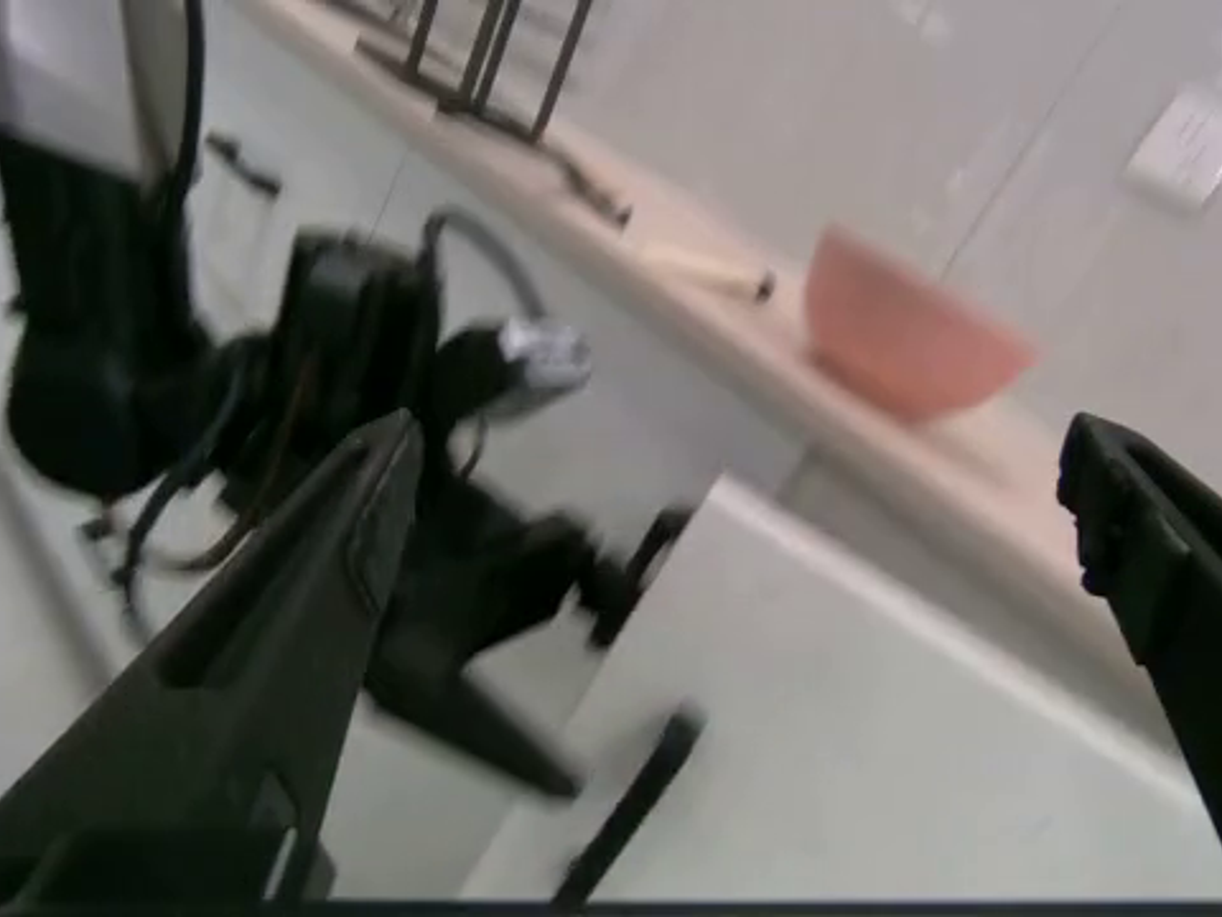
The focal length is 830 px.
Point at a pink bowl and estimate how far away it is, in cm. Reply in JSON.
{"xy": [910, 345], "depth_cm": 43.3}
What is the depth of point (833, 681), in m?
0.264
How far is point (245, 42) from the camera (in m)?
0.737
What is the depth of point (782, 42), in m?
1.071
